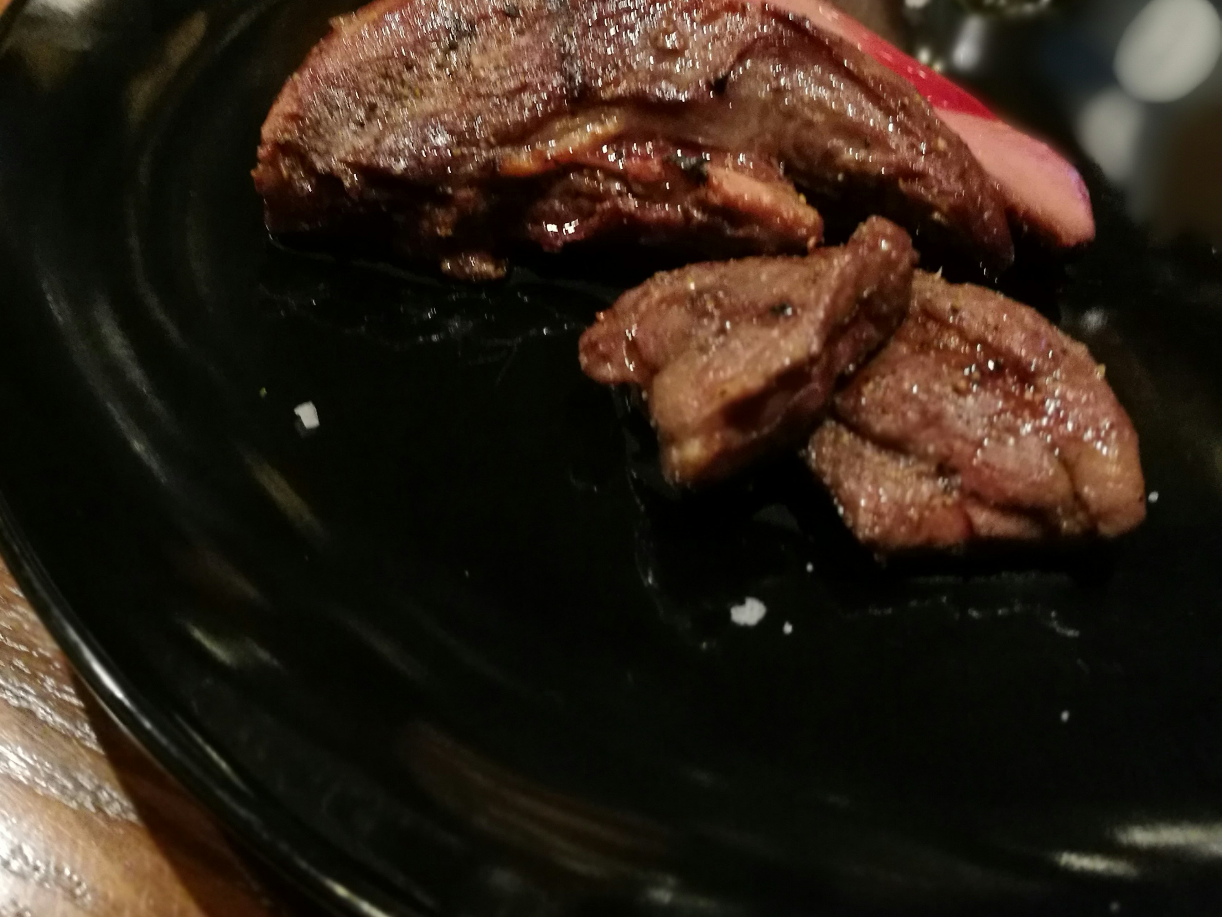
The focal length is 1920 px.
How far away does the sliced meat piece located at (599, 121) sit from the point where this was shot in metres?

0.311

